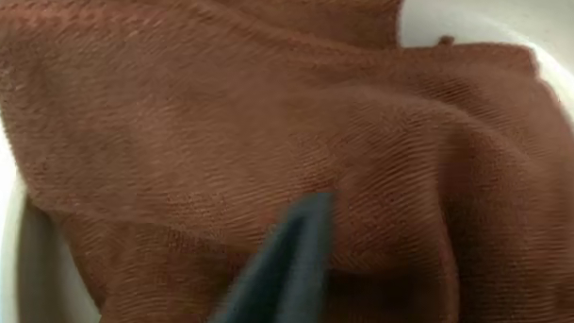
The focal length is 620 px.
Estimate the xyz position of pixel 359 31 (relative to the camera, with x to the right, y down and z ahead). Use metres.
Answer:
(0.025, -0.043, 0.212)

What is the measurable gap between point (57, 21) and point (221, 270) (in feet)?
0.233

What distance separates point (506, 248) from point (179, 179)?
89mm

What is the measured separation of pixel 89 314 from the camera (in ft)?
0.596

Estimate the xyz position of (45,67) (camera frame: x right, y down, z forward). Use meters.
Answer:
(-0.056, -0.022, 0.165)

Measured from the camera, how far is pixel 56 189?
16.7cm

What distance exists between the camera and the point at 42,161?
0.547ft

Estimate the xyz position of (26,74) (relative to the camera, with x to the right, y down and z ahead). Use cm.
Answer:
(-6.1, -2.0, 16.6)

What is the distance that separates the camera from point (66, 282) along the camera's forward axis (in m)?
0.180

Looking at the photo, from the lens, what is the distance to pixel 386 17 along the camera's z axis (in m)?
0.217

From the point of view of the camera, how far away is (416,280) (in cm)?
15.6

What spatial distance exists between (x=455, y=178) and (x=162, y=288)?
82mm

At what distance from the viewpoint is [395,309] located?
6.14 inches

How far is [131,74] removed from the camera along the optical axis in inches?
6.60

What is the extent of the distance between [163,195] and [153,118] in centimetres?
2.0

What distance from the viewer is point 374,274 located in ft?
0.522

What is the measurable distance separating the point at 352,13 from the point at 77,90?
9.1 centimetres

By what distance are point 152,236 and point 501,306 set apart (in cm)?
9.5
